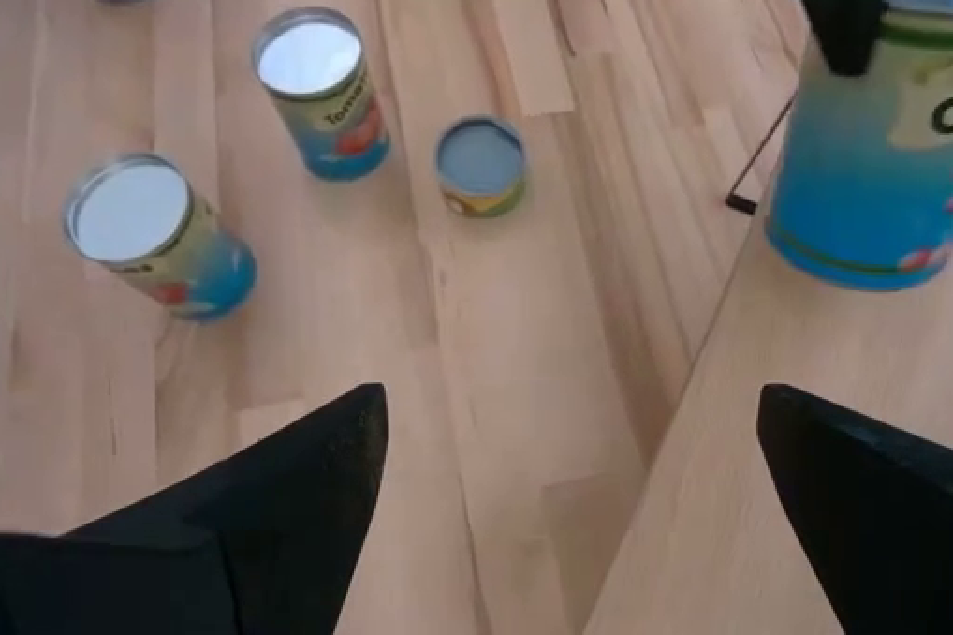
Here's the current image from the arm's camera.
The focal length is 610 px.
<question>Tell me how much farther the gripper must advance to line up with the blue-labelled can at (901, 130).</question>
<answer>9.9 centimetres</answer>
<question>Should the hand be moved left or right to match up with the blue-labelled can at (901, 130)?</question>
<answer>right</answer>
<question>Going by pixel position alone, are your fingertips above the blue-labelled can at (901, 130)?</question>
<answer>no</answer>
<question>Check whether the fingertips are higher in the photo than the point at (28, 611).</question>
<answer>yes</answer>
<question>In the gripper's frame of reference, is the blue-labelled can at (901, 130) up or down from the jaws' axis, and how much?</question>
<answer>up by 4.0 centimetres</answer>
